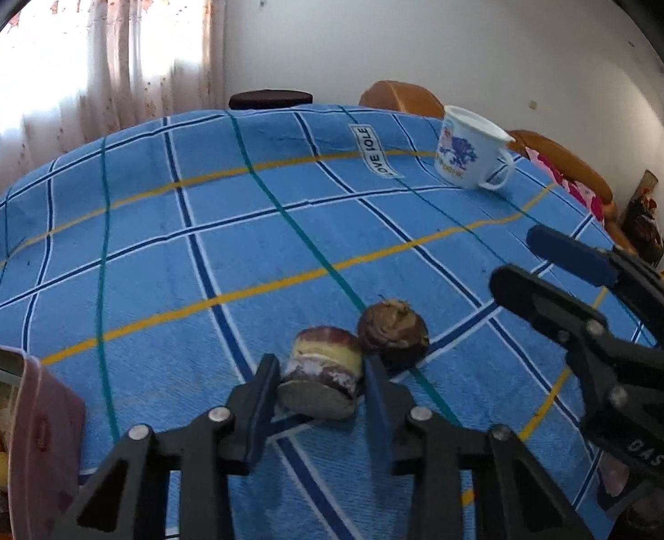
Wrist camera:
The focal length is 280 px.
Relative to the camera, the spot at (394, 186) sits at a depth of 290 mm.
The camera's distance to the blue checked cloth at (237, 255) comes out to 179 mm.
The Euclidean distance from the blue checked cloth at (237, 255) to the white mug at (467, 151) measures 301 mm.
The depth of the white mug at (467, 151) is 298 mm.
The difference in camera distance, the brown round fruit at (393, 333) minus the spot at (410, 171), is -206 mm.
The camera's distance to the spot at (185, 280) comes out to 157 mm.
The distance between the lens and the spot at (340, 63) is 1801 mm.
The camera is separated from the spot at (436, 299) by 174 mm.
